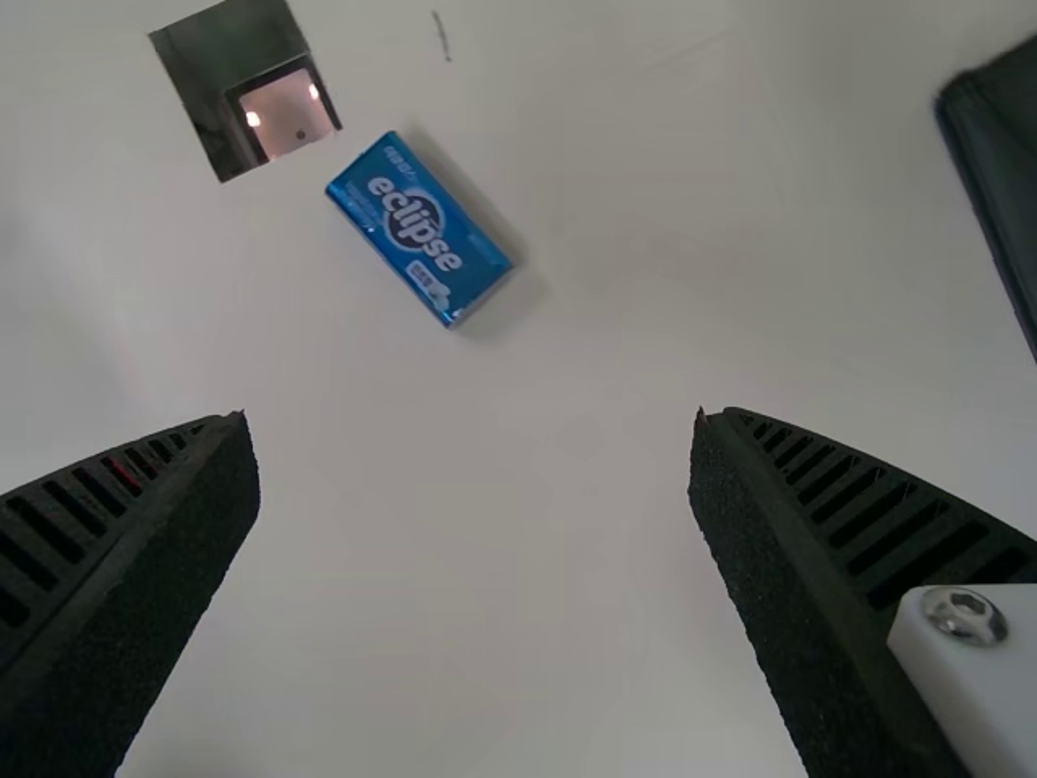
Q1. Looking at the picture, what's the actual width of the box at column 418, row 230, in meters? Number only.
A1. 0.036

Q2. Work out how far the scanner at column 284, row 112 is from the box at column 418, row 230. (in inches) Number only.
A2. 3.1

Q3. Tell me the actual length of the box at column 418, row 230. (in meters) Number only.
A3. 0.075

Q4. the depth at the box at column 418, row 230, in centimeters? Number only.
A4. 25.5

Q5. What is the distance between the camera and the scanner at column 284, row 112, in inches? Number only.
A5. 10.5

